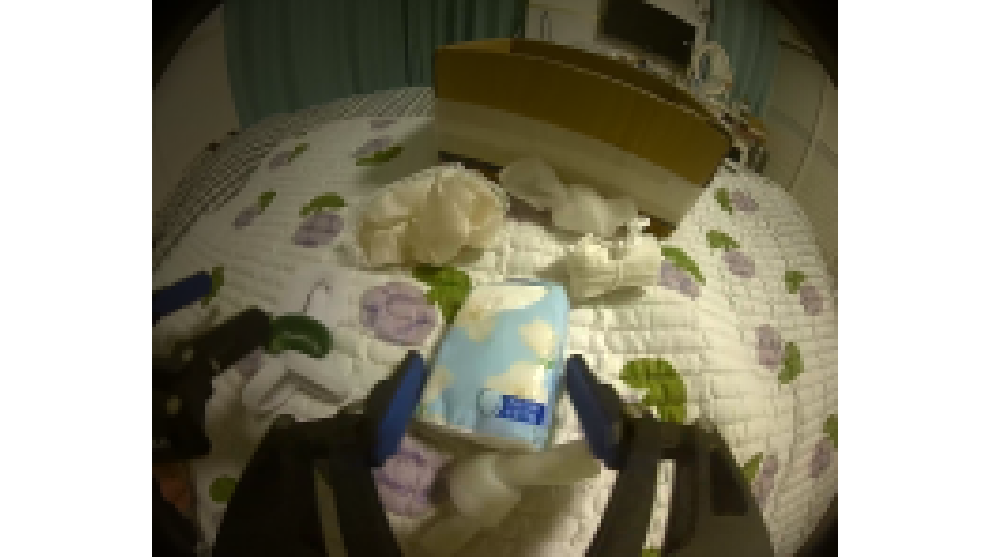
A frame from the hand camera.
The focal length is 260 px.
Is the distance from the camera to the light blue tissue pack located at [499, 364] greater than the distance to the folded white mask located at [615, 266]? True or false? false
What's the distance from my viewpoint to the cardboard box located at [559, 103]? 13.0 centimeters
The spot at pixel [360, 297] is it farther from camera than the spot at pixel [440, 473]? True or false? true
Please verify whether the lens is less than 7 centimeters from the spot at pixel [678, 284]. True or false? false
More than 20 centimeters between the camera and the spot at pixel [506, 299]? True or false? false
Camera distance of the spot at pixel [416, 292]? 15.0 centimeters
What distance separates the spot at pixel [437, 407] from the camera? 9.2 centimeters
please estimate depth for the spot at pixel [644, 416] 6.9 centimeters
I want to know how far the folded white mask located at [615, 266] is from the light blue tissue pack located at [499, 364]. 8.3 centimeters
